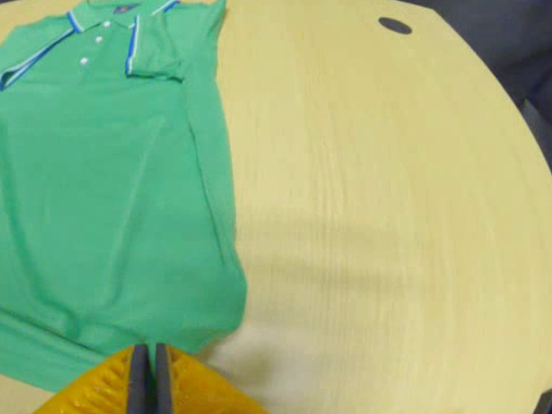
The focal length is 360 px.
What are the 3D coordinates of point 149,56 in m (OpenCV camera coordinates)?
(-0.126, -0.189, 0.333)

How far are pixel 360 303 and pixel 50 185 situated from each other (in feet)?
0.835

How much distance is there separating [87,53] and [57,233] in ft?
0.906

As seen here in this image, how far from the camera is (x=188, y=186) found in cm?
25.4

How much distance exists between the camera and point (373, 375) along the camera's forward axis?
0.647ft

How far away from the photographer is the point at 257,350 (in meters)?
0.197

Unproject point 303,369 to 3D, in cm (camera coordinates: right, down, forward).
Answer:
(2.5, 11.0, 19.4)

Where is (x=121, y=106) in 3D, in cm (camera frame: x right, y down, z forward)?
(-14.1, -11.0, 29.5)

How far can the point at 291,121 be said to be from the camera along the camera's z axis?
30.9 centimetres

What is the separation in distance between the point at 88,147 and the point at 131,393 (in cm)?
24.3

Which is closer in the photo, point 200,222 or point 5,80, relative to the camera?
point 200,222

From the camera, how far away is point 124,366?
0.109 meters

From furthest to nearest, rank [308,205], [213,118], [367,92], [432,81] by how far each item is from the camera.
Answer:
[432,81] > [367,92] > [213,118] > [308,205]

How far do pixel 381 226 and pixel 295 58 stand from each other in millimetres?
239

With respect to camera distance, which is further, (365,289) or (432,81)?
(432,81)

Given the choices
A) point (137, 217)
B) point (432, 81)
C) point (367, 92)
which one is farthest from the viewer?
point (432, 81)

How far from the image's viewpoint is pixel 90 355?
16.6cm

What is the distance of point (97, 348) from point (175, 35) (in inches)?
15.49

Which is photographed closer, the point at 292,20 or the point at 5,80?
the point at 5,80

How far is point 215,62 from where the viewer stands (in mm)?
349

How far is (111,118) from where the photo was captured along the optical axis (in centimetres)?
28.4

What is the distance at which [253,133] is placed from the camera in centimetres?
29.5

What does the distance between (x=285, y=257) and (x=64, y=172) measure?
190 mm
